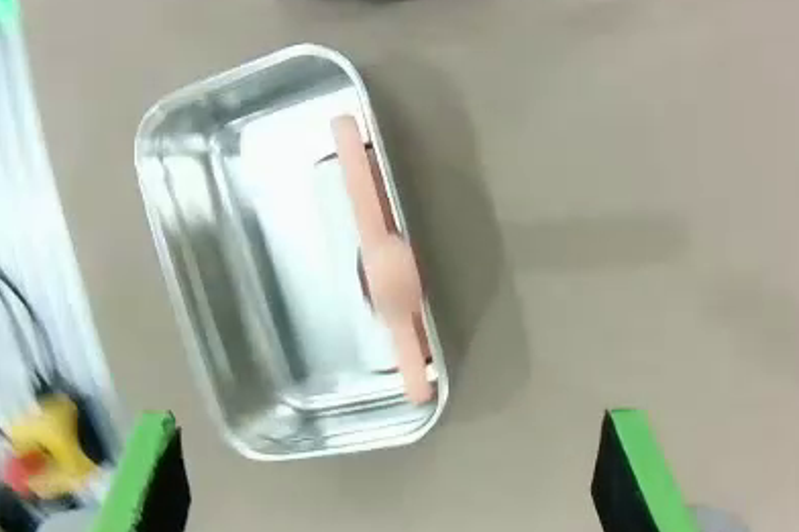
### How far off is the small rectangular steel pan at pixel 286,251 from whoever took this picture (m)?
roughly 0.400 meters

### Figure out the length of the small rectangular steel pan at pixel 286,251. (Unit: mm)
roughly 188 millimeters

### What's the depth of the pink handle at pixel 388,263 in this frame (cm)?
roughly 31.5 centimeters

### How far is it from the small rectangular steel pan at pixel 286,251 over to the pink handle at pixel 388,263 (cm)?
roughly 10.2 centimeters

